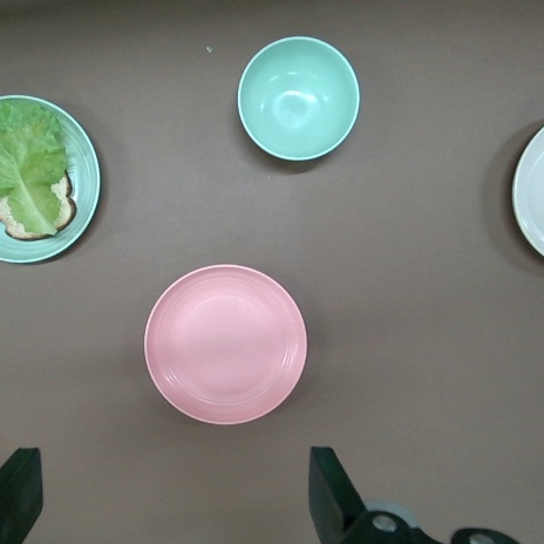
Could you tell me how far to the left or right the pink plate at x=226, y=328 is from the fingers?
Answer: Right: 3.7 cm
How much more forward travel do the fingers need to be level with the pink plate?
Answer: About 41.2 cm
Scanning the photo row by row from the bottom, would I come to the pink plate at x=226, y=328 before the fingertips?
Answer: No
